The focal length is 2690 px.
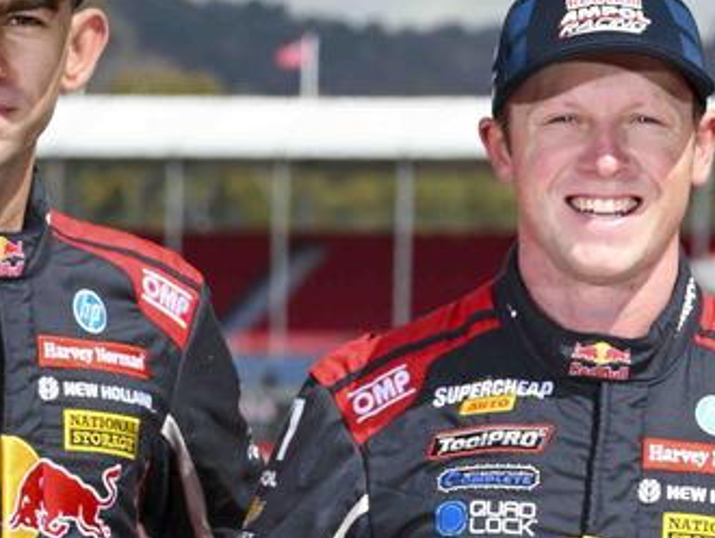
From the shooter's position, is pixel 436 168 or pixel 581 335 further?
pixel 436 168

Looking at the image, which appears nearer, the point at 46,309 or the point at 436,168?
the point at 46,309

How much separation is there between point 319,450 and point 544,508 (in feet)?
1.05

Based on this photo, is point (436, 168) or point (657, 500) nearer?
point (657, 500)

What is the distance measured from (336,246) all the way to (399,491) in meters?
62.3

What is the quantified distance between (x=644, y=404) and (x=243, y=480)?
819 millimetres

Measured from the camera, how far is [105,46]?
4246 mm

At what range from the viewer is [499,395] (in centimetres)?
377

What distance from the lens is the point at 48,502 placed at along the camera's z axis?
12.8ft

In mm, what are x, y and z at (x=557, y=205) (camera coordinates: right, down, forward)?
(276, -88, 3729)

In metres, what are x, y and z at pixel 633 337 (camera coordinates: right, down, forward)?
(0.38, 0.10, 3.76)

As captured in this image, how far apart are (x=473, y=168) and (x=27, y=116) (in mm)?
53923

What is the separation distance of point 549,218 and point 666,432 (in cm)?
34

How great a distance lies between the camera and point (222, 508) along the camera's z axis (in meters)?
4.27

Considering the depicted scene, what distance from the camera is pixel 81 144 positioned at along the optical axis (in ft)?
186

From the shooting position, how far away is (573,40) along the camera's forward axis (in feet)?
12.2

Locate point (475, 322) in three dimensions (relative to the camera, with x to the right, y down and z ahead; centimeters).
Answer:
(17, 8, 386)

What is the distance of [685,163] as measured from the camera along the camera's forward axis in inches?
149

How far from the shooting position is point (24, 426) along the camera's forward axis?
3.94 m

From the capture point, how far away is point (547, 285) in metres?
3.81

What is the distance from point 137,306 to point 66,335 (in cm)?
17
